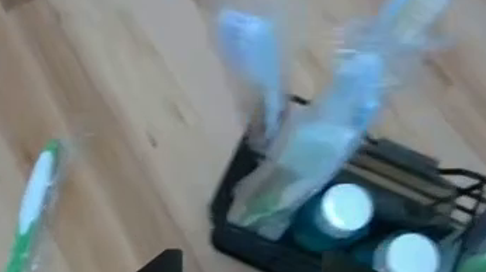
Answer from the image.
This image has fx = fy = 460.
**From the white cap at 347,208, how far is the toothbrush at 42,184? [centimeters] Leave out the unit.**
20.9

**For the white cap at 347,208, is its width over 0.96 cm? (yes/no)**
yes

**Tell me which of the white cap at 347,208 and the toothbrush at 42,184 is more distant from the lens.**
toothbrush

